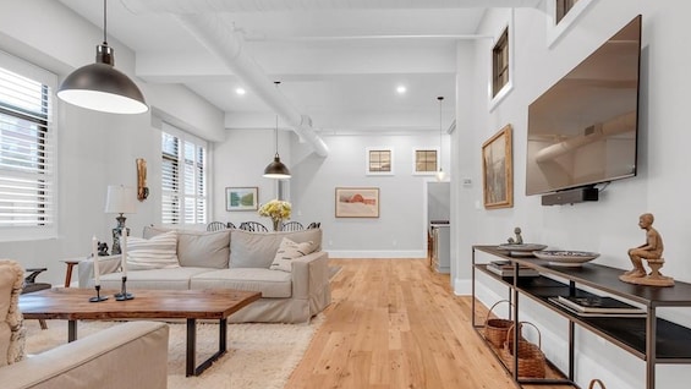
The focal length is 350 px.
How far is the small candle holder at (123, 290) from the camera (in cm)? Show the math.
Endpoints: (124, 276), (124, 301)
Actual span ≈ 17.1 cm
Span in pixels = 301 - 276 = 25 px
Distance from the camera = focal length × actual span / span in pixels = 350 × 17.1 / 25 = 239.4 cm
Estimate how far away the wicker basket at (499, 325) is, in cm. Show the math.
Endpoints: (507, 299), (490, 344)
Actual span ≈ 38.0 cm
Span in pixels = √((507 - 490)² + (344 - 299)²) = 48 px
Distance from the camera = focal length × actual span / span in pixels = 350 × 38.0 / 48 = 277.1 cm
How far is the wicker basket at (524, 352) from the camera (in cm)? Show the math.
Endpoints: (523, 321), (523, 378)
Actual span ≈ 38.3 cm
Span in pixels = 378 - 321 = 57 px
Distance from the camera = focal length × actual span / span in pixels = 350 × 38.3 / 57 = 235.2 cm
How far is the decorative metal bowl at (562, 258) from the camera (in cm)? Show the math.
Endpoints: (533, 253), (599, 256)
Actual span ≈ 33.1 cm
Span in pixels = √((599 - 533)² + (256 - 253)²) = 66 px
Distance from the camera = focal length × actual span / span in pixels = 350 × 33.1 / 66 = 175.5 cm
